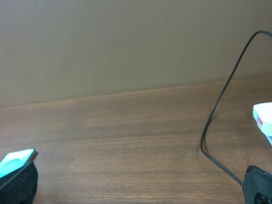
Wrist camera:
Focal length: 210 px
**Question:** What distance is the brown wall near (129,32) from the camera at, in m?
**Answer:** 0.572 m

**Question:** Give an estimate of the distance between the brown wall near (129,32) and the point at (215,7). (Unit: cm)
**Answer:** 22.5 cm

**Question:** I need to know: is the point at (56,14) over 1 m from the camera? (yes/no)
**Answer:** no

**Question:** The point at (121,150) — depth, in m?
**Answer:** 0.410 m

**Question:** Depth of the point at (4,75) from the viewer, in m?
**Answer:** 0.701 m

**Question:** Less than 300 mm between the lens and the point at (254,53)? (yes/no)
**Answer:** no

